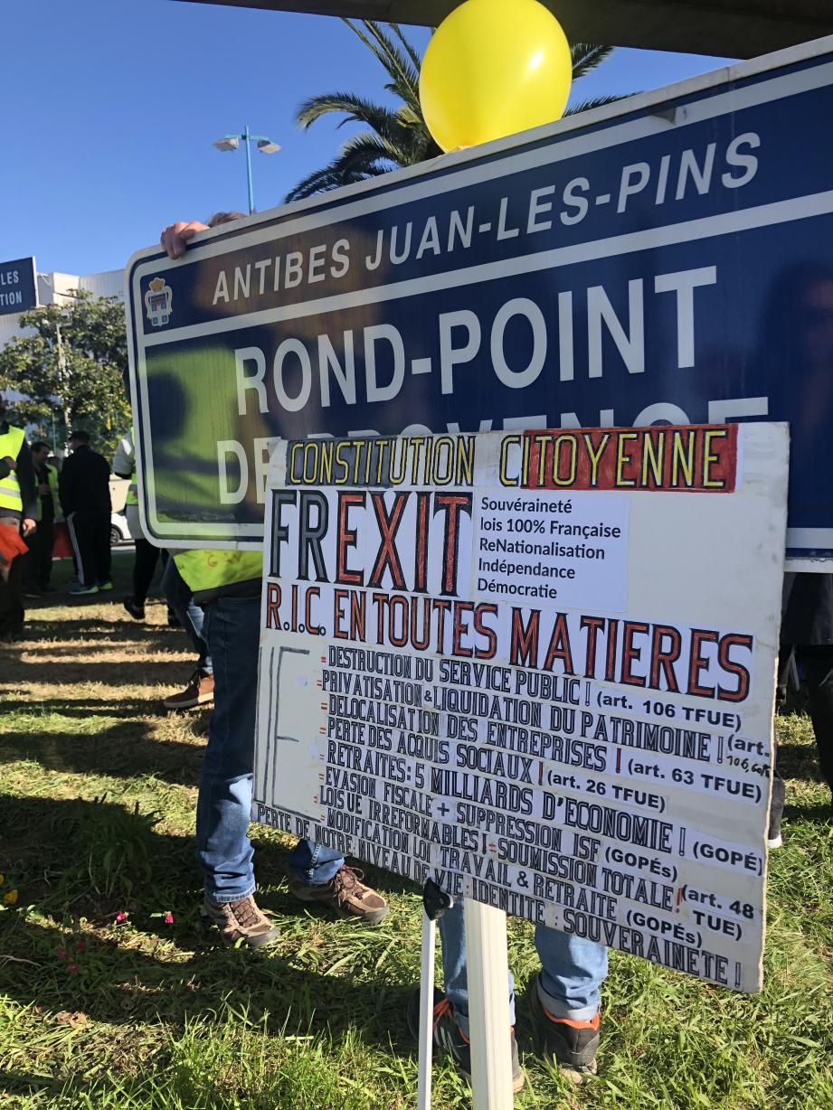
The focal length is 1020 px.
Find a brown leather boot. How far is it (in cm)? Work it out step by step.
Pixel: (344, 896)
Endpoints: (288, 880), (388, 908)
Span in the image = sqrt((388 - 288)^2 + (908 - 880)^2) = 104 px
Real span: about 23.8 cm
Depth = focal length * real span / span in the image = 1020 * 23.8 / 104 = 233.4 cm
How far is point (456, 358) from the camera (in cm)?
145.9
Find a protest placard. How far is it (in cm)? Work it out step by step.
Pixel: (536, 672)
Endpoints: (270, 473), (763, 851)
Span in the image = sqrt((763 - 270)^2 + (851 - 473)^2) = 621 px
Real span: about 81.7 cm
Depth = focal length * real span / span in the image = 1020 * 81.7 / 621 = 134.2 cm
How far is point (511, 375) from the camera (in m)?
1.42
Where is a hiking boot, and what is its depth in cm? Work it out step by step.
Pixel: (456, 1037)
Endpoints: (408, 1002), (522, 1084)
Span in the image = sqrt((522 - 408)^2 + (1084 - 1002)^2) = 140 px
Real span: about 26.1 cm
Depth = focal length * real span / span in the image = 1020 * 26.1 / 140 = 190.2 cm
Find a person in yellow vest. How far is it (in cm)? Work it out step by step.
Pixel: (234, 740)
Endpoints: (168, 230), (273, 940)
Span in the image = sqrt((273 - 168)^2 + (940 - 230)^2) = 718 px
Real span: about 156.0 cm
Depth = focal length * real span / span in the image = 1020 * 156.0 / 718 = 221.6 cm
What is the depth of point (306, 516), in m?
1.54
